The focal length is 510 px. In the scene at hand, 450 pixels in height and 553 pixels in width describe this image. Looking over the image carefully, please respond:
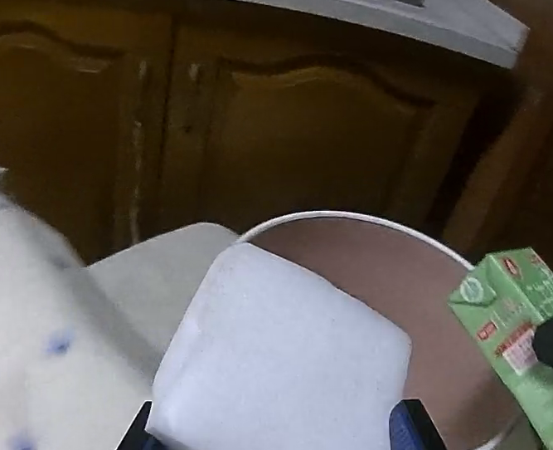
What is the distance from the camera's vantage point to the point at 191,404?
0.096m

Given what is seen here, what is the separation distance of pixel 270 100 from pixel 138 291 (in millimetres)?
325

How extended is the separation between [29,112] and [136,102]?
0.547ft

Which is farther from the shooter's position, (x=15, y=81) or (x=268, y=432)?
(x=15, y=81)

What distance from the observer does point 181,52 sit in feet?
2.169

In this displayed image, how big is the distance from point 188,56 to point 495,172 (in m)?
0.482

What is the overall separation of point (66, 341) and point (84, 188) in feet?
1.873

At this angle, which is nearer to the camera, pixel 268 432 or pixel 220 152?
pixel 268 432

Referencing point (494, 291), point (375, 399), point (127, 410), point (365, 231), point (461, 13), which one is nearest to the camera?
point (375, 399)

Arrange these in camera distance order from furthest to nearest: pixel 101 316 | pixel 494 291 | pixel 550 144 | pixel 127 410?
pixel 550 144
pixel 101 316
pixel 127 410
pixel 494 291

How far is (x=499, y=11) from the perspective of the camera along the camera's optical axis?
67.9 centimetres

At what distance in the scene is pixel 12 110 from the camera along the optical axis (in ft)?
2.233

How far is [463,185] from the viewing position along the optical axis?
2.786 feet

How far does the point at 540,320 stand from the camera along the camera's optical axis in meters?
0.172

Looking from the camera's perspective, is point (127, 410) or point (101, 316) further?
point (101, 316)

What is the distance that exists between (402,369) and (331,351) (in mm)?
22

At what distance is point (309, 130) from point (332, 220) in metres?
0.406

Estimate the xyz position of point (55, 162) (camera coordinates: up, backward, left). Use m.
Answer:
(0.103, -0.740, 0.342)

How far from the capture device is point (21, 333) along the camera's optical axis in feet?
0.807

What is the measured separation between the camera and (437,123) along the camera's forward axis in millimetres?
739

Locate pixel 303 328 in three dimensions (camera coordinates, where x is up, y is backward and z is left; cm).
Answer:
(-2.4, -11.8, -0.6)

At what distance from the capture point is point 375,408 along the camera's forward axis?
0.114 metres

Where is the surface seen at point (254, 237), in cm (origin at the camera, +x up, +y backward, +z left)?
(-0.7, -32.0, 1.4)
